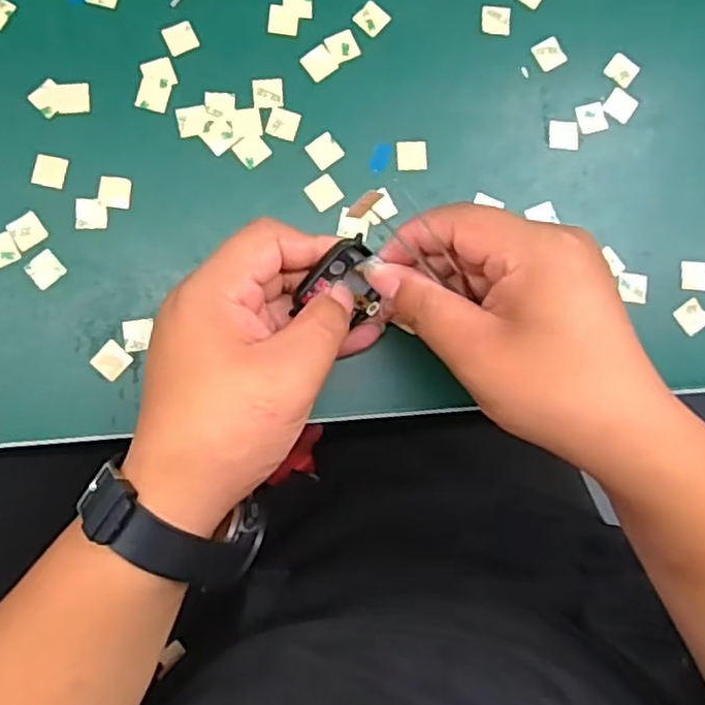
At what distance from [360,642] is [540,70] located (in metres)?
0.307

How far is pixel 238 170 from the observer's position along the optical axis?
0.345 meters

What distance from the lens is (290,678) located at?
32.4 centimetres

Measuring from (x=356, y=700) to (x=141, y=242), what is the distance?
232 millimetres

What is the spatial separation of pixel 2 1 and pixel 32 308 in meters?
0.161

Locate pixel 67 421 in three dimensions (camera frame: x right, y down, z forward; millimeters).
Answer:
(-139, 31, 334)

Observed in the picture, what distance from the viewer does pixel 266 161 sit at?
347 millimetres

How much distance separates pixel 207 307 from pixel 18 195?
13.8 cm

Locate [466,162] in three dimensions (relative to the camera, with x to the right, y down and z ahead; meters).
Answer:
(0.061, -0.104, 0.358)

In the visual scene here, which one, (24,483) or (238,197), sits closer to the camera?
(238,197)

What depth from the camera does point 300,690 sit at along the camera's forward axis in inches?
12.48

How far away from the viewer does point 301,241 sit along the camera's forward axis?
0.978ft

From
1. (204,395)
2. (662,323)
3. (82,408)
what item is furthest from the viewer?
(662,323)

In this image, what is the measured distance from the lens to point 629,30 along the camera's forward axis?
1.212 feet

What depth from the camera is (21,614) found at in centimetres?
28.1

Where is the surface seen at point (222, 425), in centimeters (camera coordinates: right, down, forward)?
(-5.0, 2.6, 26.5)

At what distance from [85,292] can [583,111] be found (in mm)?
283

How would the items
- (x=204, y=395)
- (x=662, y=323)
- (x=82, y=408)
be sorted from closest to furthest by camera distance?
1. (x=204, y=395)
2. (x=82, y=408)
3. (x=662, y=323)

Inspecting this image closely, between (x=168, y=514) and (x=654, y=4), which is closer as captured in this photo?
(x=168, y=514)

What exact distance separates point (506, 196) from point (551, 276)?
11.7cm

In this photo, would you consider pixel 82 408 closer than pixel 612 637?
Yes

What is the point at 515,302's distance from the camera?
0.266 meters

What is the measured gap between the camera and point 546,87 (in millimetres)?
364
